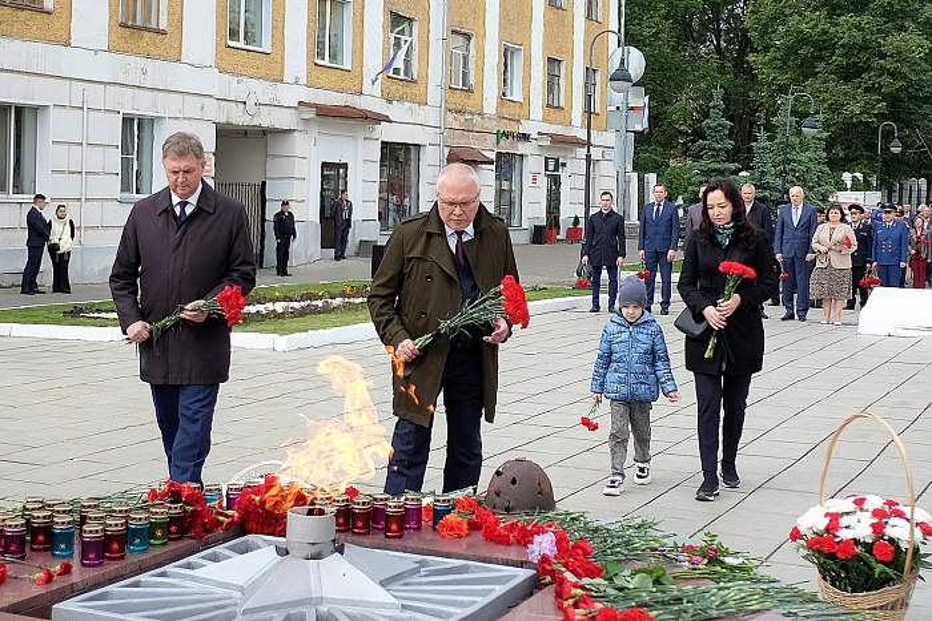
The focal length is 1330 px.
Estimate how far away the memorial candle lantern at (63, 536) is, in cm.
463.5
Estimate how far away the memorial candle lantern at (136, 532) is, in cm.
473.8
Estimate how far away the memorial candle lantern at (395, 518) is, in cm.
507.8
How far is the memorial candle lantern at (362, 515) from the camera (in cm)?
512.9
